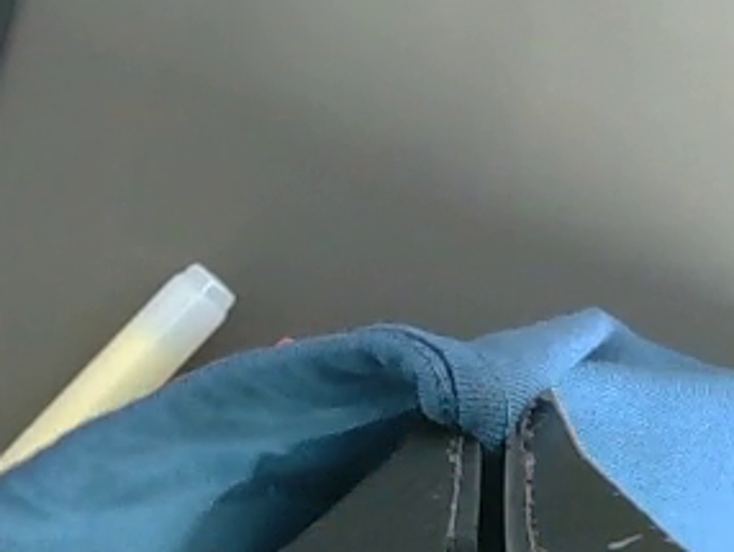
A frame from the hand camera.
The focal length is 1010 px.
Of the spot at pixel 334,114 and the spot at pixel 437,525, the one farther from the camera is the spot at pixel 334,114.
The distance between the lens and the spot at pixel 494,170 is 25.4 centimetres.
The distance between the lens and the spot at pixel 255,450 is 15.3 centimetres.
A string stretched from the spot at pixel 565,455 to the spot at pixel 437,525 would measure 2.3 centimetres.
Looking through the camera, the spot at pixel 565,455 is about 10.5 centimetres away.
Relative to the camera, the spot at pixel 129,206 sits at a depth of 22.9 centimetres.
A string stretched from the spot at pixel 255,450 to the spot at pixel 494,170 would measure 12.4 centimetres.
